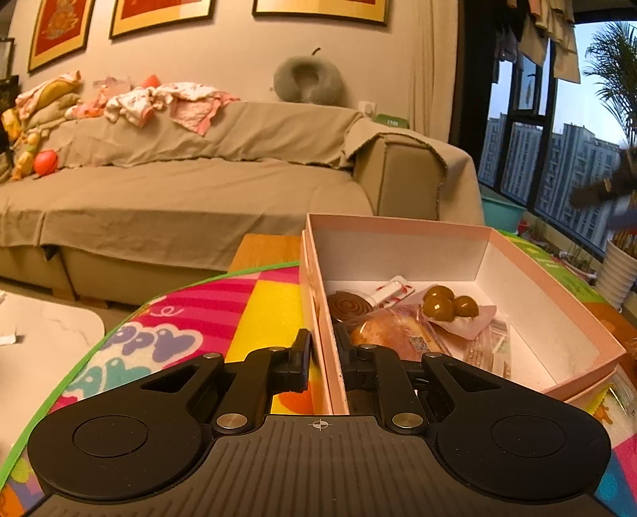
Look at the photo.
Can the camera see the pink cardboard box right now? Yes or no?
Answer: Yes.
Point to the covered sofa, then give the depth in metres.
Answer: (191,191), 0.771 meters
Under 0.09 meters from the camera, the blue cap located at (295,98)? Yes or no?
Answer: Not found.
